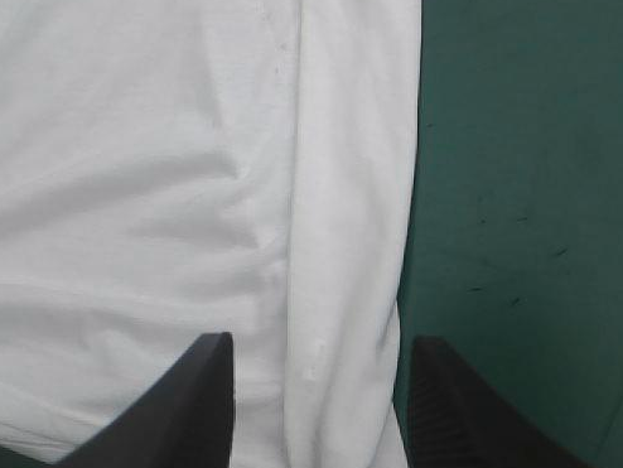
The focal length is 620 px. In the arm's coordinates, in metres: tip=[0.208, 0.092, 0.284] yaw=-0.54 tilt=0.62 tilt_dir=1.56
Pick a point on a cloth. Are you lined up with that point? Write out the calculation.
Cloth: at (165, 131)
Going straight down, the gripper lands at: (448, 346)
Error right in the image ≈ -0.159 m
Error up in the image ≈ 0.117 m
Image right, in the arm's axes = (cos(yaw), sin(yaw)) = (cos(-0.54), sin(-0.54)) = (0.858, -0.514)
Image up, in the arm's axes = (-sin(yaw), cos(yaw)) = (0.514, 0.858)
Move = error right × image right + error up × image up = -0.159 × (0.858, -0.514) + 0.117 × (0.514, 0.858) = (-0.076, 0.182) m
New position = tip + move = (0.208, 0.092) + (-0.076, 0.182) = (0.132, 0.274) m
Distance to move = √((-0.076)² + 0.182²) = 0.197 m
Lined up (within 0.02 m)? 0.197 ≥ 0.02, so no
